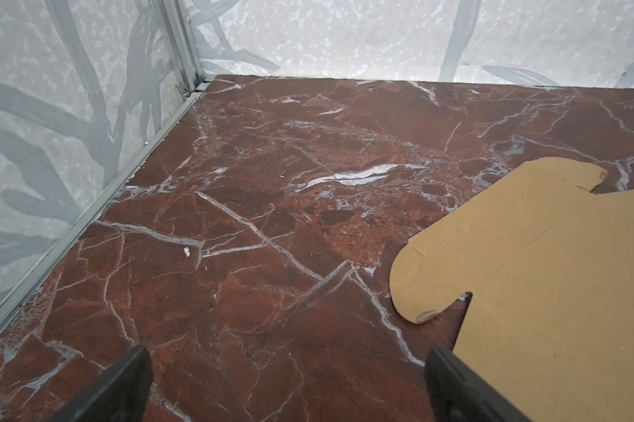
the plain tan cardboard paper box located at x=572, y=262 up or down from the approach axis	down
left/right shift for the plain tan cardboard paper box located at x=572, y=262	19.4 centimeters to the right
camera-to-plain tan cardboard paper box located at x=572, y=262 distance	19.0 centimeters
